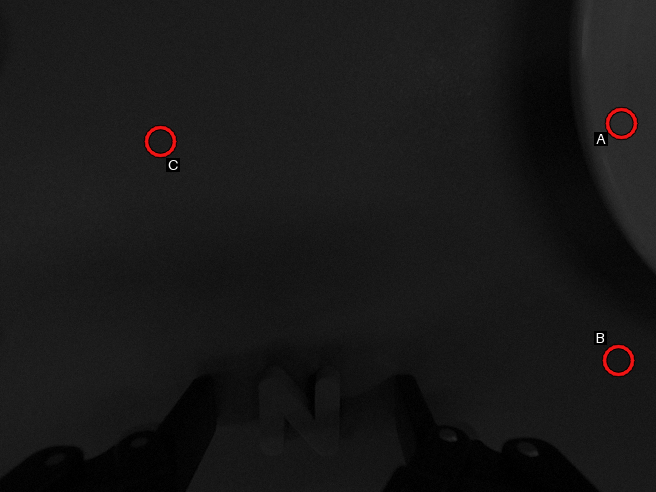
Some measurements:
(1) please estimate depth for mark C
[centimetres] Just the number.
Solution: 13.3
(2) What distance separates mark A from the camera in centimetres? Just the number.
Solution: 12.3
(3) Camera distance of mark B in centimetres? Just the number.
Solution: 14.5
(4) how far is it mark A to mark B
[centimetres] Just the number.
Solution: 8.5
